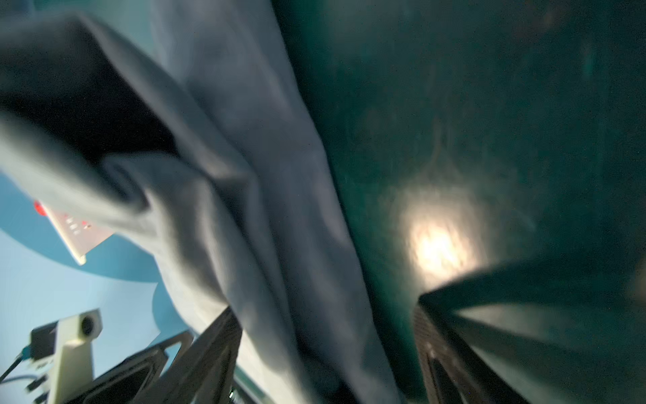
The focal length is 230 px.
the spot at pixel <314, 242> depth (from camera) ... 9.6 centimetres
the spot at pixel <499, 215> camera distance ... 6.4 centimetres
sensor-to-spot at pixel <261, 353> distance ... 9.0 centimetres
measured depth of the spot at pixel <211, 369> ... 6.6 centimetres
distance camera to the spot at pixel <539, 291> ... 6.4 centimetres
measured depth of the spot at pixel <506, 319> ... 7.3 centimetres
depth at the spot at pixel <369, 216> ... 9.2 centimetres
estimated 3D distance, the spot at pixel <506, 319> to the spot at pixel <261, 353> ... 8.8 centimetres
